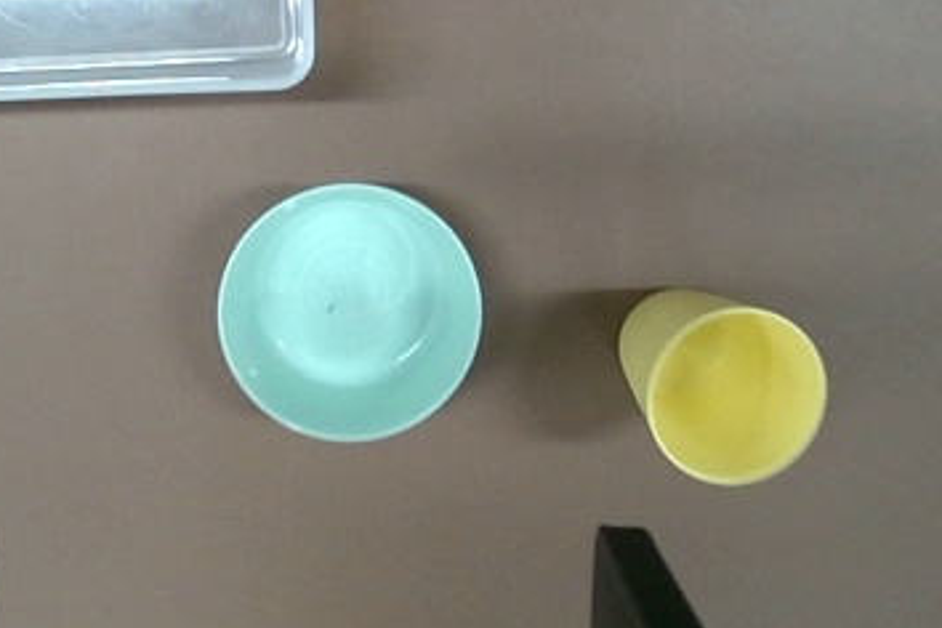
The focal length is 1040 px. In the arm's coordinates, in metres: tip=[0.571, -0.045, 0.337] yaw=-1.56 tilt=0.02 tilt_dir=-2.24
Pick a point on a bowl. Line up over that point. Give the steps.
Bowl: pixel (349, 312)
Where the gripper would land: (326, 256)
Offset right in the image ≈ 0.011 m
Offset up in the image ≈ -0.029 m
Image right, in the arm's axes = (cos(yaw), sin(yaw)) = (cos(-1.56), sin(-1.56)) = (0.011, -1.000)
Image up, in the arm's axes = (-sin(yaw), cos(yaw)) = (1.000, 0.011)
Move = offset right * image right + offset up * image up = 0.011 * (0.011, -1.000) + (-0.029) * (1.000, 0.011) = (-0.029, -0.011) m
New position = tip + move = (0.571, -0.045) + (-0.029, -0.011) = (0.542, -0.056) m
Length of the move = sqrt((-0.029)^2 + (-0.011)^2) = 0.031 m
Lined up before moving (within 0.02 m)? 0.031 >= 0.02, so no
